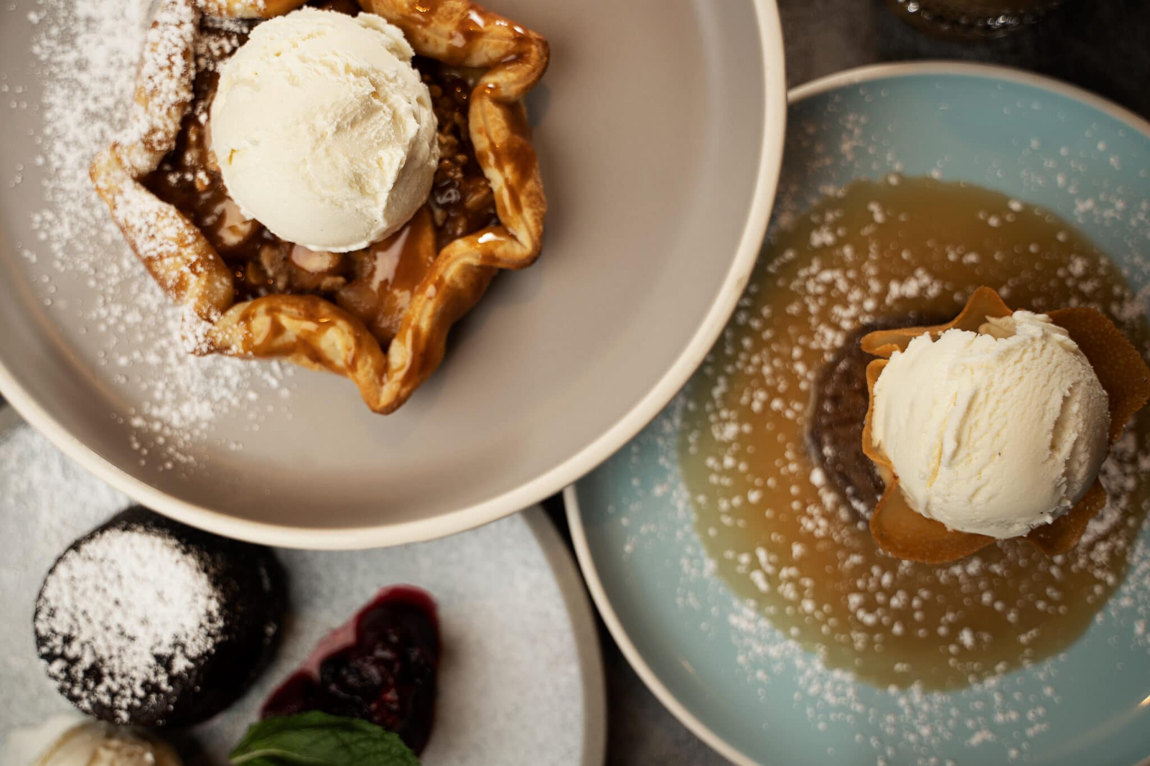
### To grasp the scoop of vanilla ice cream at (x=324, y=130), what opening width is needed, in centimeters?
6 centimeters

### Need depth of the scoop of vanilla ice cream at (x=324, y=130) from the camera. Report lengths in centimeters.
25 centimeters

